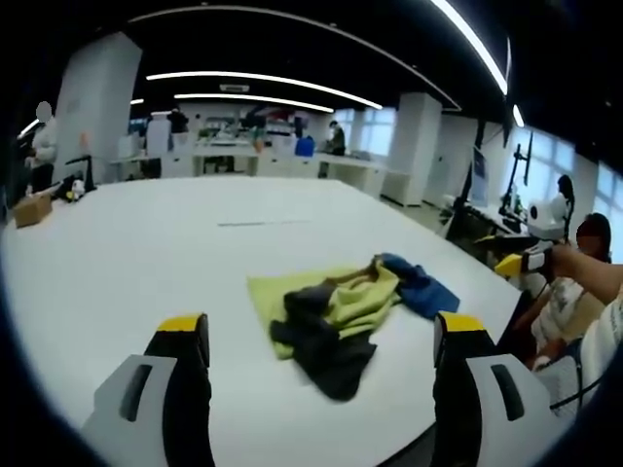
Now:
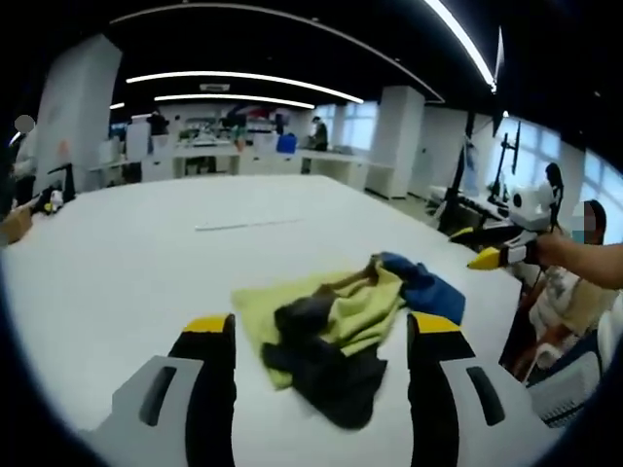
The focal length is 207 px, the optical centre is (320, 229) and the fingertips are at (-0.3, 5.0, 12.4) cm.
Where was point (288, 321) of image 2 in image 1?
[294, 303]
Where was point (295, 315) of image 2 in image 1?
[300, 298]
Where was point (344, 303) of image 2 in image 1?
[343, 292]
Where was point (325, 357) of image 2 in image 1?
[323, 336]
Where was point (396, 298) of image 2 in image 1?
[392, 293]
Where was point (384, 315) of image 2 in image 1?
[379, 307]
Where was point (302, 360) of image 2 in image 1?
[303, 336]
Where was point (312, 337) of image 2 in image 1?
[314, 318]
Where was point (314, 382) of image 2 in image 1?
[312, 356]
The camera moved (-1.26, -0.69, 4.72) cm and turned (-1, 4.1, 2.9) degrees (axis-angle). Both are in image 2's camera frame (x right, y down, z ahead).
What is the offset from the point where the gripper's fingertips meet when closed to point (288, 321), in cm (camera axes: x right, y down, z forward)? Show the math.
Same point in image 1: (294, 303)
Lens distortion: too large to triangulate
Depth by eye ≈ 21.5 cm
Right of the camera ≈ -3.6 cm
Down from the camera ≈ 10.3 cm
From the fingertips = (right, down, depth) − fingertips = (-3.6, 10.3, 21.5) − (-0.3, 5.0, 12.4) = (-3.3, 5.3, 9.1) cm
Would the fingertips close on that exact spot? no
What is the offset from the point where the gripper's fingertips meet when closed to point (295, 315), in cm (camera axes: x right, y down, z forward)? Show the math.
Same point in image 1: (300, 298)
Lens distortion: too large to triangulate
Depth by eye ≈ 21.5 cm
Right of the camera ≈ -2.8 cm
Down from the camera ≈ 9.6 cm
From the fingertips = (right, down, depth) − fingertips = (-2.8, 9.6, 21.5) − (-0.3, 5.0, 12.4) = (-2.5, 4.6, 9.1) cm
Would the fingertips close on that exact spot? no
